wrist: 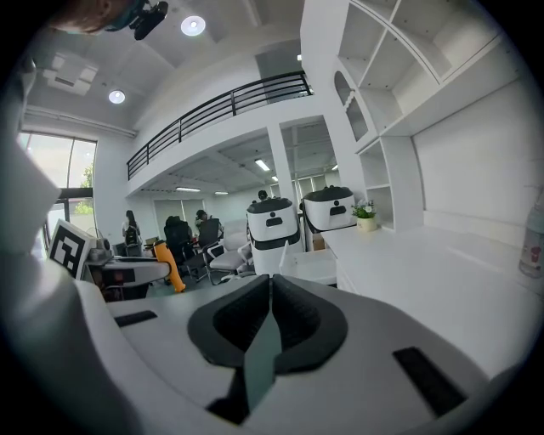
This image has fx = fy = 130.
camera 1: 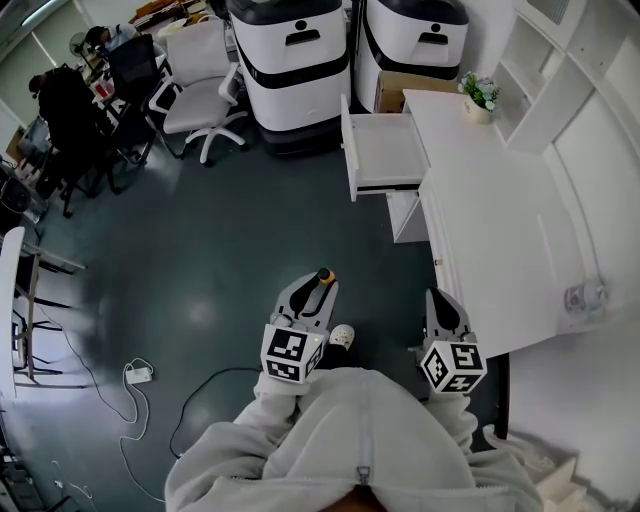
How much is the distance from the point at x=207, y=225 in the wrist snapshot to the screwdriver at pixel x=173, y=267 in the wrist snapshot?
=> 2.05 m
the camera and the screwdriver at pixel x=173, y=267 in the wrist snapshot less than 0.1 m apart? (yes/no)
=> no
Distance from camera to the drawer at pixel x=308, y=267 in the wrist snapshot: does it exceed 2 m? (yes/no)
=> no
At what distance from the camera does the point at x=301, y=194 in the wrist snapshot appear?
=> 5.60 m
